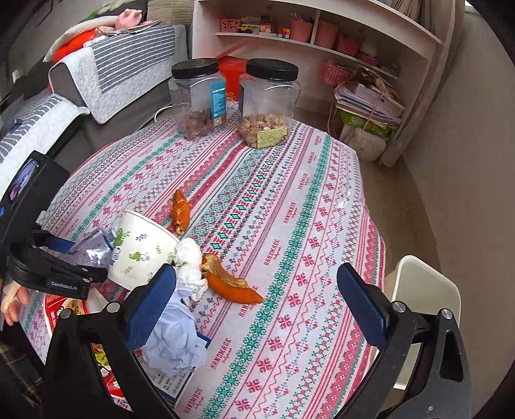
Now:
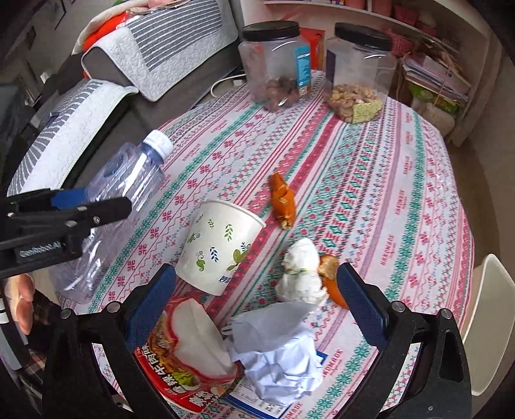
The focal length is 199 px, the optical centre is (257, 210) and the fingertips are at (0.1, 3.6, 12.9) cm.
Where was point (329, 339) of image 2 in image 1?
[216, 327]
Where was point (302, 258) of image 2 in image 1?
[185, 253]
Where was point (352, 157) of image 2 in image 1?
[249, 177]
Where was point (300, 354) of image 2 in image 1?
[180, 331]
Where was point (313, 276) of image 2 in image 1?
[192, 268]
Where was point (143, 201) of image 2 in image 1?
[80, 211]
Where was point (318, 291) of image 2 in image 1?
[196, 279]
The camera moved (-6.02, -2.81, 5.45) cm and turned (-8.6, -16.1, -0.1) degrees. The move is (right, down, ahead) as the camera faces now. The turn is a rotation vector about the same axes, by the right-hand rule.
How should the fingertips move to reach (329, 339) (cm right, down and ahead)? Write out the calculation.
Match in image 1: (216, 327)
Lens distortion: too large to triangulate
Depth ≈ 15.8 cm
Right of the camera ≈ 7.1 cm
Down from the camera ≈ 12.9 cm
From the fingertips = (right, down, depth) − fingertips = (7.1, 12.9, 15.8) − (0.1, 3.6, 12.9) = (7.0, 9.3, 2.9) cm
Between the fingers? no
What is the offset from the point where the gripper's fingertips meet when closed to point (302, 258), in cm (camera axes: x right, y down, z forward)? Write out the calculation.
Match in image 1: (185, 253)
Lens distortion: too large to triangulate
Depth ≈ 17.2 cm
Right of the camera ≈ 4.0 cm
Down from the camera ≈ 4.3 cm
From the fingertips = (right, down, depth) − fingertips = (4.0, 4.3, 17.2) − (0.1, 3.6, 12.9) = (3.9, 0.7, 4.3) cm
Between the fingers? no
